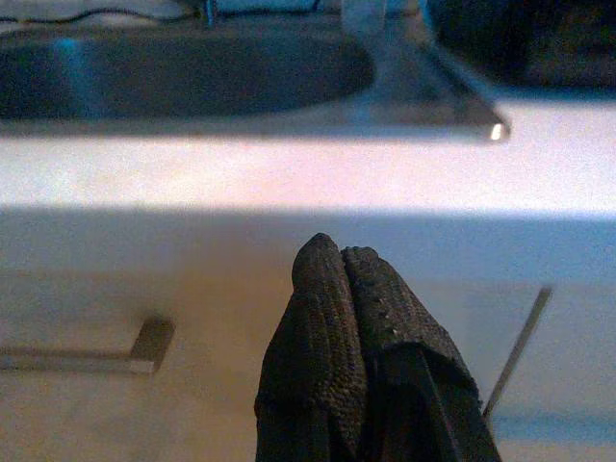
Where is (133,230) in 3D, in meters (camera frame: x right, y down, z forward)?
(-0.069, 0.000, 0.152)

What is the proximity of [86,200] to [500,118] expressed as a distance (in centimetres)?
19.9

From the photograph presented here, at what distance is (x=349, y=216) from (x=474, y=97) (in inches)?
5.69

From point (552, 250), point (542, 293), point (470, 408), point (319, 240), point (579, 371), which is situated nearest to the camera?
point (470, 408)

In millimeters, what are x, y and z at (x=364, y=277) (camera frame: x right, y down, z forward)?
(11, 9, 77)

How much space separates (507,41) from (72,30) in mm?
582

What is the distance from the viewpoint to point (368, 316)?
6.8cm

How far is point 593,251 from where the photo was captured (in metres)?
0.14

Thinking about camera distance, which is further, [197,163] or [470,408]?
[197,163]

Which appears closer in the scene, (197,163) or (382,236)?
(382,236)

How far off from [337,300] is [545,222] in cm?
10.8

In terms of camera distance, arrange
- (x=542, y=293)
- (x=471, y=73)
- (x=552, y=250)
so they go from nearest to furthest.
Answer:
(x=552, y=250), (x=542, y=293), (x=471, y=73)

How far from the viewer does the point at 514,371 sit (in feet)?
0.71

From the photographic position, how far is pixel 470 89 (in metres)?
0.25

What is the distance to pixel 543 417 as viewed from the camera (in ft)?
0.80

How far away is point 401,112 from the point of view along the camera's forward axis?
21.9cm

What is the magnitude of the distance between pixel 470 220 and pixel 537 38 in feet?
0.53

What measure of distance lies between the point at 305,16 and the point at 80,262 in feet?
1.70

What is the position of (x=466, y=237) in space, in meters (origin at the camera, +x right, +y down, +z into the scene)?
(0.058, 0.003, 0.145)

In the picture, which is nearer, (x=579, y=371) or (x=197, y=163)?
(x=197, y=163)

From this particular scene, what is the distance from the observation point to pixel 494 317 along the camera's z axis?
0.18 m

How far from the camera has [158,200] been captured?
0.15 metres

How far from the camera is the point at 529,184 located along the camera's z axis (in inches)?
6.06
